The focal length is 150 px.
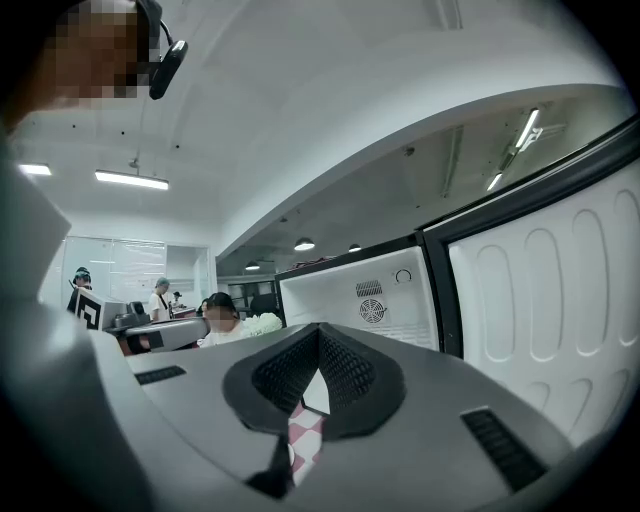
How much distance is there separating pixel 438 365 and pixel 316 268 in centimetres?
31.2

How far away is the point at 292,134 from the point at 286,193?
873 mm

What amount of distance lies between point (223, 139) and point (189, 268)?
277.1 cm

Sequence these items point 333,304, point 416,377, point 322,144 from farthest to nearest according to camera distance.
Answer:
point 322,144, point 333,304, point 416,377

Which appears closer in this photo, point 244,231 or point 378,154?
point 378,154

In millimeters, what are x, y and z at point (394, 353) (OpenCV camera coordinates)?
(38, 51, 64)

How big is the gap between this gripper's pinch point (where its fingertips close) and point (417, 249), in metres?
0.218

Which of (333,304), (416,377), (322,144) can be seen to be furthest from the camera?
(322,144)

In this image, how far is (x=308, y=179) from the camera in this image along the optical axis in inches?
57.94

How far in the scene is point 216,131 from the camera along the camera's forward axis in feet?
6.054

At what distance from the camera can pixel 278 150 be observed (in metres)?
1.840

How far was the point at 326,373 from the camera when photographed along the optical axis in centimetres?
8.9

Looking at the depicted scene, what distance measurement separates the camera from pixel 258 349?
0.068 meters

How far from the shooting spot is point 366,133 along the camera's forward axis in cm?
110.1

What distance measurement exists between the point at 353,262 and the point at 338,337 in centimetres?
22.3

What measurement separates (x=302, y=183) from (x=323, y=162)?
0.312 m

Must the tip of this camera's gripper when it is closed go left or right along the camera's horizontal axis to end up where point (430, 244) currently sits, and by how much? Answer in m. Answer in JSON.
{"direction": "right", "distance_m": 0.154}

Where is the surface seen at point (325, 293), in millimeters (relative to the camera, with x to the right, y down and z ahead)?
(20, 159, 569)

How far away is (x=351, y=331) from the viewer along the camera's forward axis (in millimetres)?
93

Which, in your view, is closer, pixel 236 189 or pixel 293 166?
pixel 293 166

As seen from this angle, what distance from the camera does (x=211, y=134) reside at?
6.097 ft

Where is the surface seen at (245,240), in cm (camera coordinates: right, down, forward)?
(-136.7, -21.5, 259.3)

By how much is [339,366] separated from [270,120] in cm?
303.5

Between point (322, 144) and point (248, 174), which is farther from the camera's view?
point (248, 174)

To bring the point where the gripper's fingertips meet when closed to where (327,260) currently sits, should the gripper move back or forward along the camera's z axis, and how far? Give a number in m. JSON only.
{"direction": "forward", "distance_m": 0.229}

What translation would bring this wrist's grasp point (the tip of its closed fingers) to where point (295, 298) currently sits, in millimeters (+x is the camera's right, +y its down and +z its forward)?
(-70, 90, 345)

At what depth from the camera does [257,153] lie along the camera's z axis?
2184 mm
